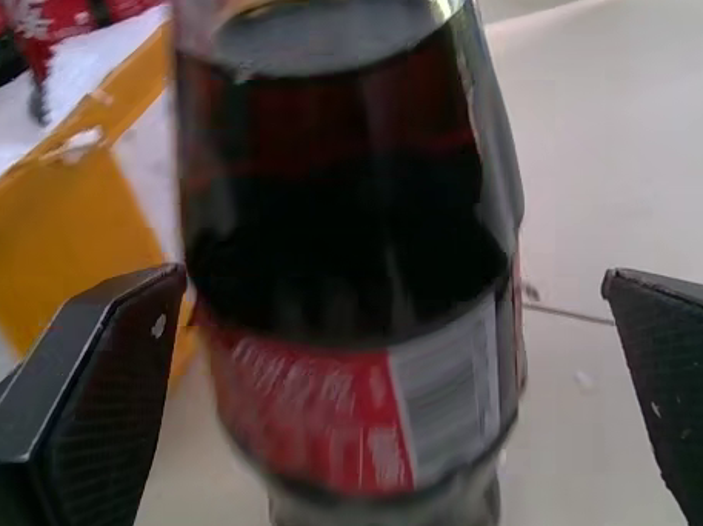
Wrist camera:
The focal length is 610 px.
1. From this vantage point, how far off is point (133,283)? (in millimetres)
It's about 84 millimetres away.
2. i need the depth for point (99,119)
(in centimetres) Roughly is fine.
It's roughly 14 centimetres from the lens.
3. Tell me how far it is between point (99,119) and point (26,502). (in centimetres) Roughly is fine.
Roughly 10 centimetres.
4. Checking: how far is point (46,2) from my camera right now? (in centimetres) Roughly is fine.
Estimated at 16 centimetres.
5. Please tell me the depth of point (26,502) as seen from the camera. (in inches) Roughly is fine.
Close to 2 inches.
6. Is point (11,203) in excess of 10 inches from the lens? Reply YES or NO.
NO
